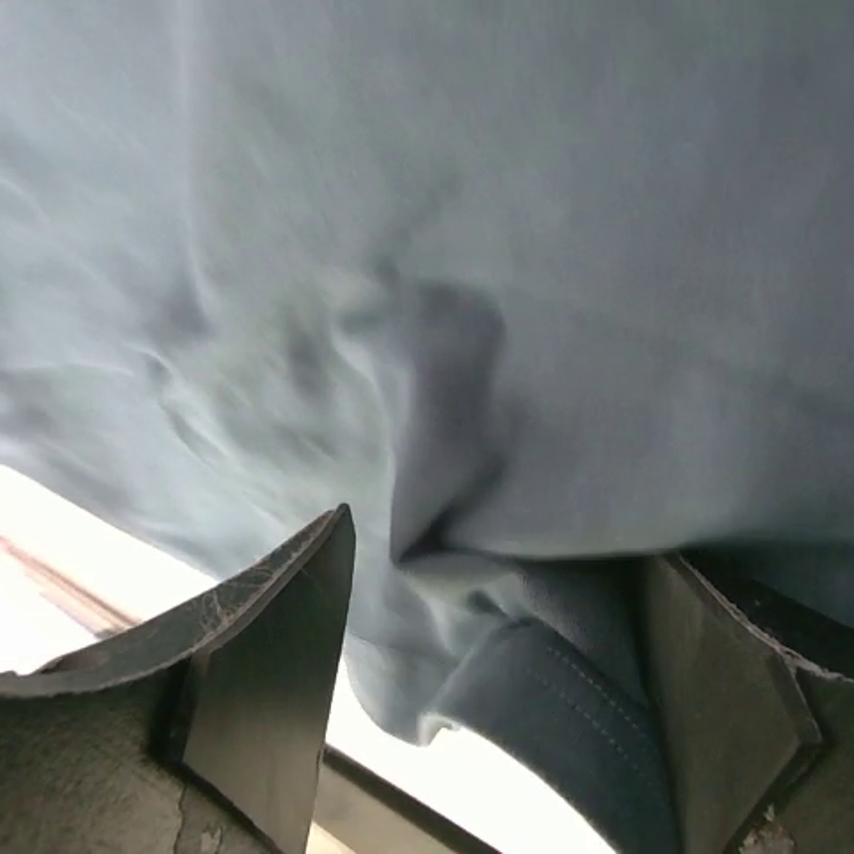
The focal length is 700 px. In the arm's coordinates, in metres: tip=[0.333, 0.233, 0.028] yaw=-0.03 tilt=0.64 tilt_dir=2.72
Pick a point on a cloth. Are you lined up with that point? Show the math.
Cloth: pixel (559, 283)
Spot straight below the gripper: (489, 525)
Error right in the image ~ 0.008 m
Error up in the image ~ 0.054 m
Image right, in the arm's axes = (cos(yaw), sin(yaw)) = (cos(-0.03), sin(-0.03)) = (1.000, -0.030)
Image up, in the arm's axes = (-sin(yaw), cos(yaw)) = (0.030, 1.000)
Move = error right * image right + error up * image up = 0.008 * (1.000, -0.030) + 0.054 * (0.030, 1.000) = (0.010, 0.054) m
New position = tip + move = (0.333, 0.233) + (0.010, 0.054) = (0.343, 0.287) m
Length of the move = sqrt(0.010**2 + 0.054**2) = 0.055 m
Lined up (within 0.02 m)? 0.055 >= 0.02, so no
